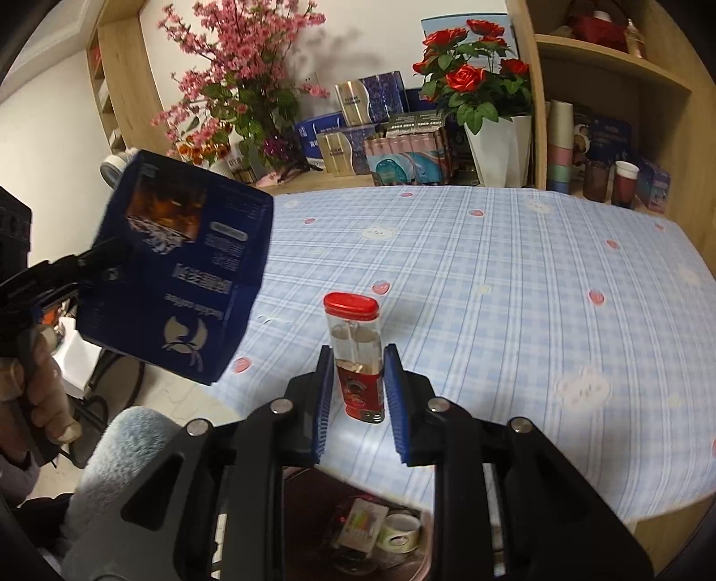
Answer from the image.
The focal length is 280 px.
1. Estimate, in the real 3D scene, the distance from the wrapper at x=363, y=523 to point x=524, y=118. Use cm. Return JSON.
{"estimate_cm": 89.2}
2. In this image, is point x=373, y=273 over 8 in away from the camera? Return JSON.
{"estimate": true}
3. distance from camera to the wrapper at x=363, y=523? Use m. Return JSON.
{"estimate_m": 0.387}
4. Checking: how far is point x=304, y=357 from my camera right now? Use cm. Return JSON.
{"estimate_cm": 30.8}
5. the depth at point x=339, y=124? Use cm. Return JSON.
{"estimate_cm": 88.6}
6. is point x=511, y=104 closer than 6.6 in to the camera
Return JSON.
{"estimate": false}
